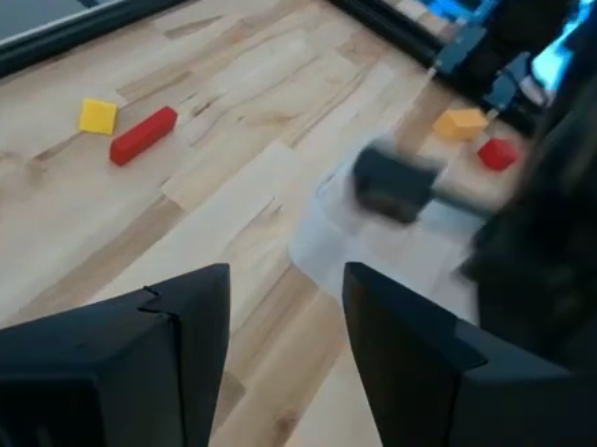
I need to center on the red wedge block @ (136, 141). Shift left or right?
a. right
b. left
b. left
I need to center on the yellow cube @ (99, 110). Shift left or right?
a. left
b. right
a. left
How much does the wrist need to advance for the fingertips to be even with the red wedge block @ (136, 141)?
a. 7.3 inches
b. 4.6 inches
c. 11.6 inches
c. 11.6 inches
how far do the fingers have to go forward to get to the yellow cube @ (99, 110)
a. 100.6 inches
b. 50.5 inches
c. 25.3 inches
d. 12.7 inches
d. 12.7 inches
